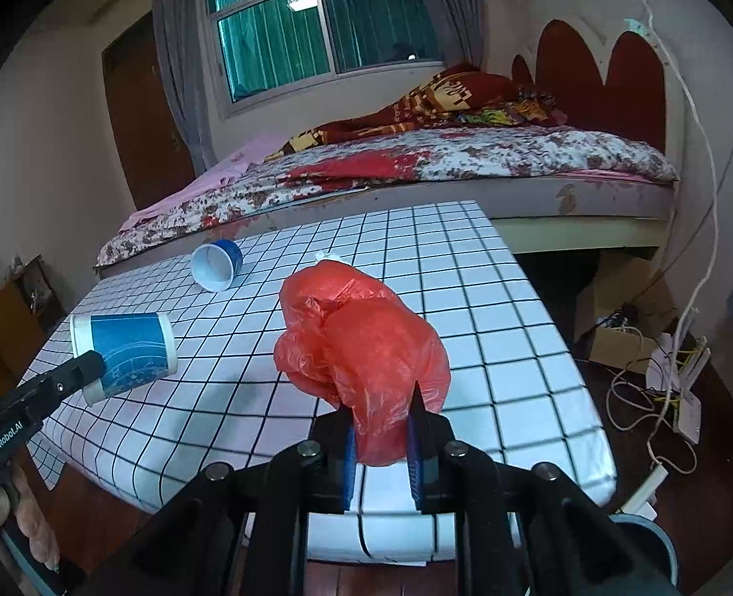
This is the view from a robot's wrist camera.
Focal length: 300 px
What's the as-the-crow-flies distance from the bed located at (425, 169) to the crumpled red plastic bag located at (366, 355)?
Answer:
about 57.2 cm
In the actual world, the surface at (560, 266) is how far from the surface at (441, 459)?
Answer:
about 106.0 cm
Estimate how far from the lens the bed located at (425, 169) is.
Answer:
about 58.1 cm
Is the gap between the camera and the surface at (291, 484) smaller than 12 cm? Yes or no?
Answer:
yes
what depth is the crumpled red plastic bag located at (366, 355) at
Answer:
about 10.2 cm
farther from camera: the surface at (231, 138) or the surface at (441, 459)?
Answer:
the surface at (231, 138)
What is the depth value of the surface at (560, 266)?
Answer:
about 89.1 cm
